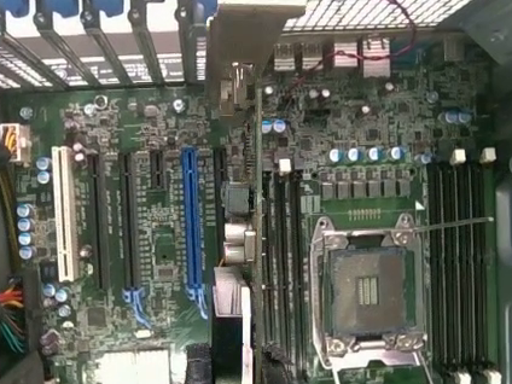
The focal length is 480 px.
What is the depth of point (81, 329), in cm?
31.6
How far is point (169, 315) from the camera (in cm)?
31.7
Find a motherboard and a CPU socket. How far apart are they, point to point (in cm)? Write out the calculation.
Motherboard: at (365, 172), depth ~ 31.8 cm
CPU socket: at (365, 271), depth ~ 31.9 cm
Difference in the image plane ~ 6.6 cm
Depth difference = 31.9 - 31.8 = 0.1 cm
Straight-line distance = sqrt(difference in the image plane**2 + depth difference**2) = sqrt(6.6**2 + 0.1**2) = 6.6 cm
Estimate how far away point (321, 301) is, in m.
0.319
